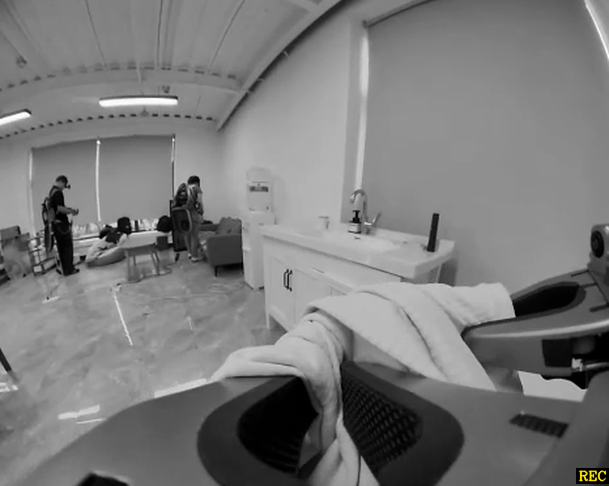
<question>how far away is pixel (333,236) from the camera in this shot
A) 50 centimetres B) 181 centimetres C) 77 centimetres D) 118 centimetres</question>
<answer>D</answer>
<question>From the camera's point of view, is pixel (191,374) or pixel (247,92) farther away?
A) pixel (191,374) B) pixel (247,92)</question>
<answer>B</answer>
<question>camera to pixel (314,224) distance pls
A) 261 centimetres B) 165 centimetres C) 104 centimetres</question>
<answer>B</answer>
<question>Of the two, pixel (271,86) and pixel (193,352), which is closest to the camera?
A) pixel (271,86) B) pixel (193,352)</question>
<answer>B</answer>
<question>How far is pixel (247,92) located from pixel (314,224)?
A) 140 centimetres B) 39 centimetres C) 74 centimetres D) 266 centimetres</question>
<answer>D</answer>
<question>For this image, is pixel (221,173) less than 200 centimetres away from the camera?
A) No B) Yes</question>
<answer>A</answer>
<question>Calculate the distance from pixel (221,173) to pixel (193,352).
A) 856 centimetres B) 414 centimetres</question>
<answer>B</answer>
